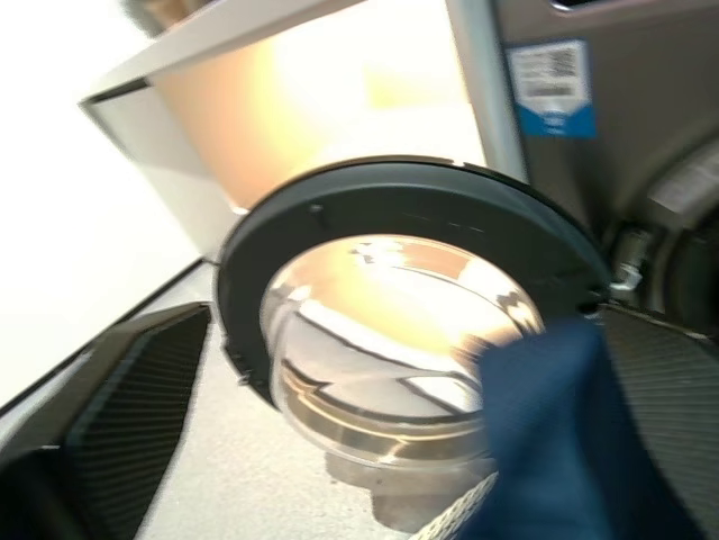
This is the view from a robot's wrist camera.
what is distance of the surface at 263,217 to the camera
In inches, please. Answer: 14.4 in
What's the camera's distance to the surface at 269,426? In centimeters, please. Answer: 101.3 cm
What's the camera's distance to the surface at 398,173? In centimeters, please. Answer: 33.1 cm
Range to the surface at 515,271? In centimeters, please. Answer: 37.5 cm
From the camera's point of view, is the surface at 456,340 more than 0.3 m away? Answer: yes
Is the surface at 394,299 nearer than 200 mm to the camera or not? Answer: no
